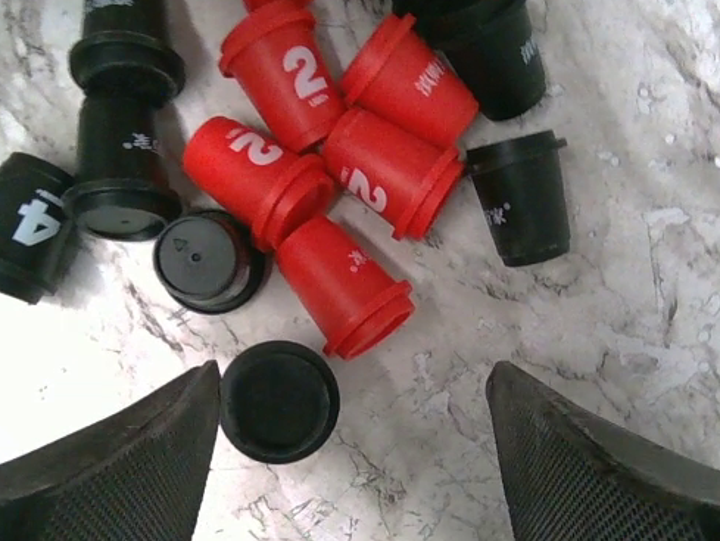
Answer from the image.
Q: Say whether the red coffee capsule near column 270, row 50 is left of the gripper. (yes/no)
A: yes
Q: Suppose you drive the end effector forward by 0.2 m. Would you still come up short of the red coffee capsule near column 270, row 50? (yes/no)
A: no
